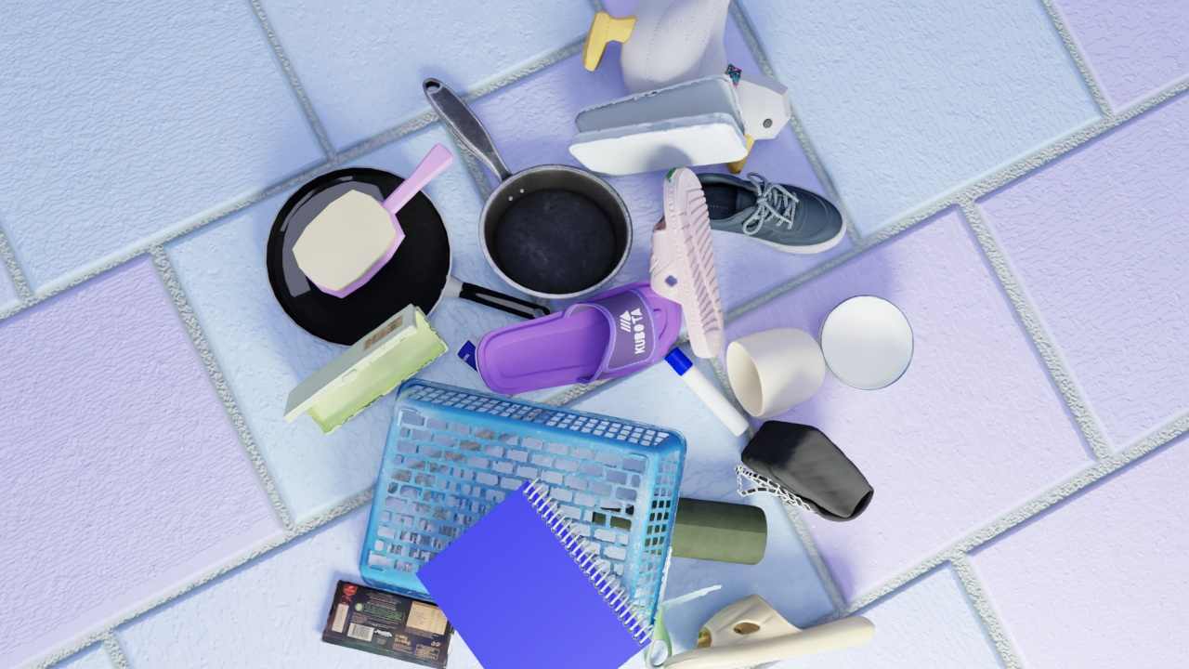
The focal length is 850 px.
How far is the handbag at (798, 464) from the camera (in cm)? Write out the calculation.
Edges: (741, 451), (873, 490)
Real span parallel to the image plane ≈ 16.3 cm
Apparent span = √((873 - 741)² + (490 - 451)²) = 138 px
Depth = focal length · real span / apparent span = 850 · 16.3 / 138 = 100.4 cm
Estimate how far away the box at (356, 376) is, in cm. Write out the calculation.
Edges: (290, 421), (430, 322)
Real span parallel to the image plane ≈ 20.3 cm
Apparent span = √((430 - 290)² + (421 - 322)²) = 171 px
Depth = focal length · real span / apparent span = 850 · 20.3 / 171 = 100.9 cm
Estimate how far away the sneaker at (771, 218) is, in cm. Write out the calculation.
Edges: (702, 188), (846, 231)
Real span parallel to the image plane ≈ 18.8 cm
Apparent span = √((846 - 702)² + (231 - 188)²) = 150 px
Depth = focal length · real span / apparent span = 850 · 18.8 / 150 = 106.5 cm
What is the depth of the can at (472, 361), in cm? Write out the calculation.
Edges: (470, 336), (513, 396)
Real span parallel to the image plane ≈ 9.1 cm
Apparent span = √((513 - 470)² + (396 - 336)²) = 74 px
Depth = focal length · real span / apparent span = 850 · 9.1 / 74 = 104.5 cm
